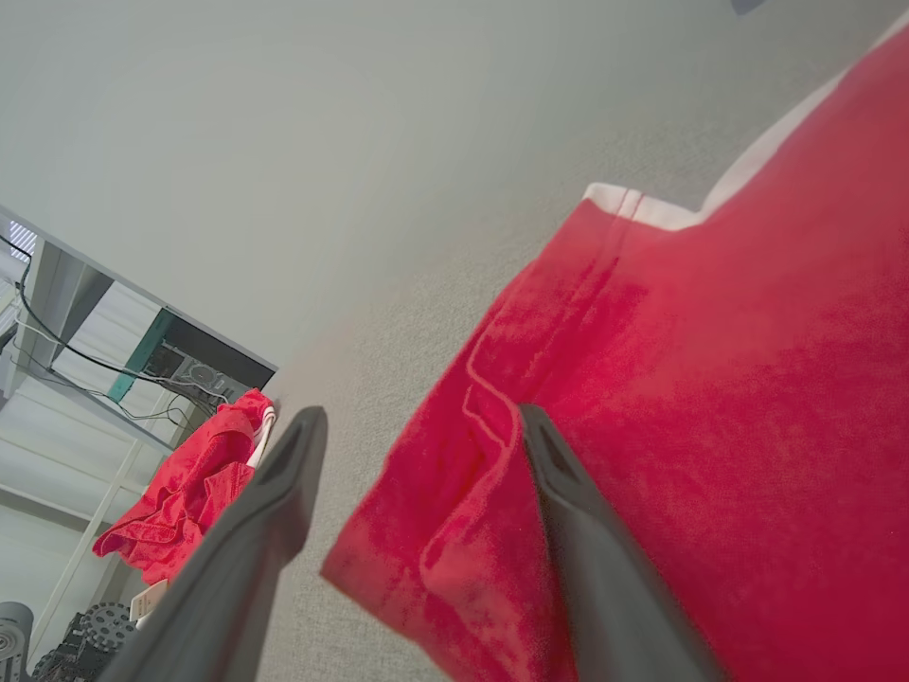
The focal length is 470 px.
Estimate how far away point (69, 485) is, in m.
2.160
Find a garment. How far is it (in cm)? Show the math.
Pixel: (201, 479)
Edge pixels: (130, 565), (271, 401)
Apparent size = sqrt((271 - 130)**2 + (565 - 401)**2) = 216 px
Real size ~ 19.7 cm
Depth = focal length * real size / apparent size = 470 * 19.7 / 216 = 42.9 cm
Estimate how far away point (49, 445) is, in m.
2.144
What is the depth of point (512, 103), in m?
0.534
